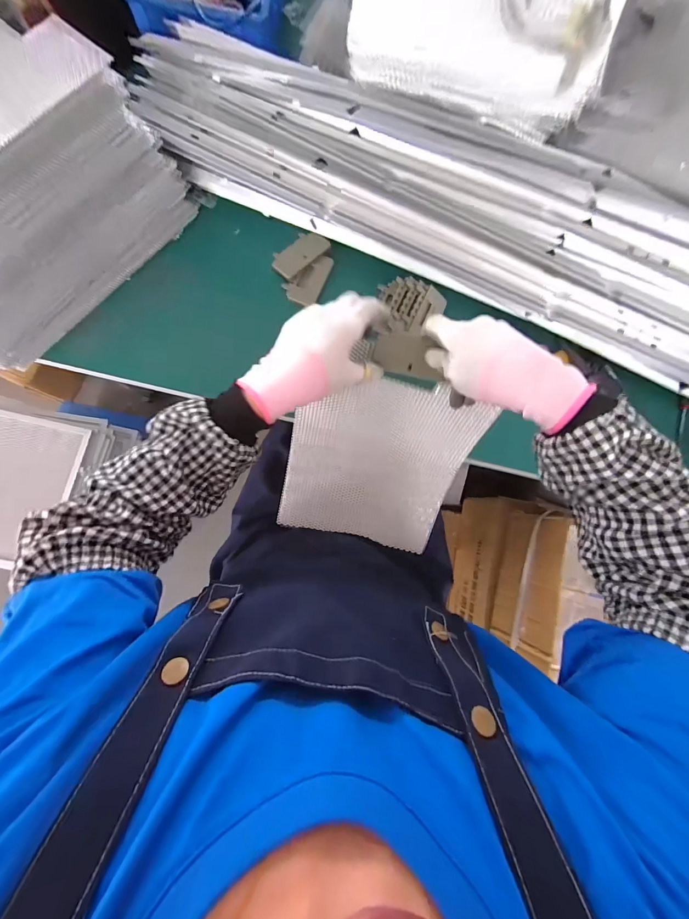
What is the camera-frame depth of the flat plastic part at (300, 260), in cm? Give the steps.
Opposite edges: (276, 273), (322, 236)
Physical size across the view ~ 9.1 cm
Apparent size = sqrt((322 - 276)**2 + (273 - 236)**2) = 59 px
Focal length ~ 340 px
Distance = focal length * physical size / apparent size = 340 * 9.1 / 59 = 52.4 cm
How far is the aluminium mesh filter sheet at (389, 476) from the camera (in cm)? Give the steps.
Opposite edges: (295, 412), (473, 449)
Physical size across the view ~ 28.0 cm
Apparent size = sqrt((473 - 295)**2 + (449 - 412)**2) = 182 px
Distance = focal length * physical size / apparent size = 340 * 28.0 / 182 = 52.3 cm
